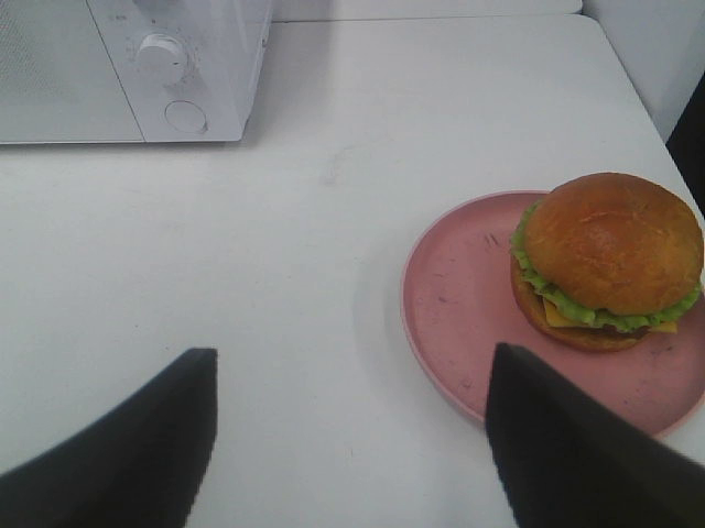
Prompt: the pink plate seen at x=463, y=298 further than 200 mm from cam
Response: Yep

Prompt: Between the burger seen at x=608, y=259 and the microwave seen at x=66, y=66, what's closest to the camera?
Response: The burger

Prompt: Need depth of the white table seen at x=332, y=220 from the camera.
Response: 473 mm

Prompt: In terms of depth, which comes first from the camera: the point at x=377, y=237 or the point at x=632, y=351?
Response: The point at x=632, y=351

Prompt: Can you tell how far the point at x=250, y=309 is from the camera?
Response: 419 mm

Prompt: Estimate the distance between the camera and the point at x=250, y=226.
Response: 473 mm

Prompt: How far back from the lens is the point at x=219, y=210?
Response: 486 mm

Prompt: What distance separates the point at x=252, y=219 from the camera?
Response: 477 mm

